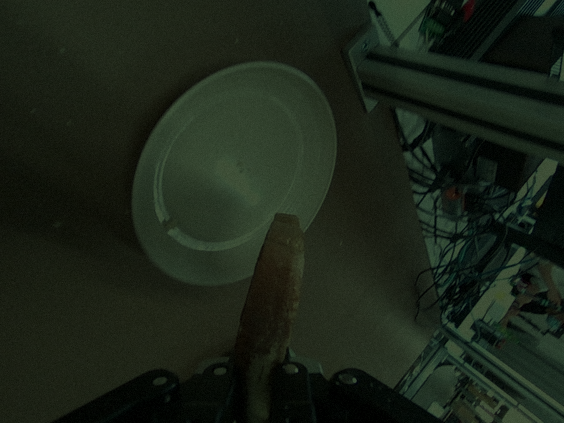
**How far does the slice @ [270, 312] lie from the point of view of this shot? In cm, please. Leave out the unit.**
11.4

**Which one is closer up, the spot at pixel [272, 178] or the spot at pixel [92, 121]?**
spot at pixel [92, 121]

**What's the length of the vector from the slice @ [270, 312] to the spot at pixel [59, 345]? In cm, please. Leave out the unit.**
25.5

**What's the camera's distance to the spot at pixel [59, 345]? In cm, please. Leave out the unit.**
27.7

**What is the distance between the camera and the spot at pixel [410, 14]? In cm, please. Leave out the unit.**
36.7

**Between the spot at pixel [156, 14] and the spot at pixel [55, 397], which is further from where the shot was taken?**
spot at pixel [55, 397]

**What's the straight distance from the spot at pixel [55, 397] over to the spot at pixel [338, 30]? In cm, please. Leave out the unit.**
41.4

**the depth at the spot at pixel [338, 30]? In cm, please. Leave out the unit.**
30.7

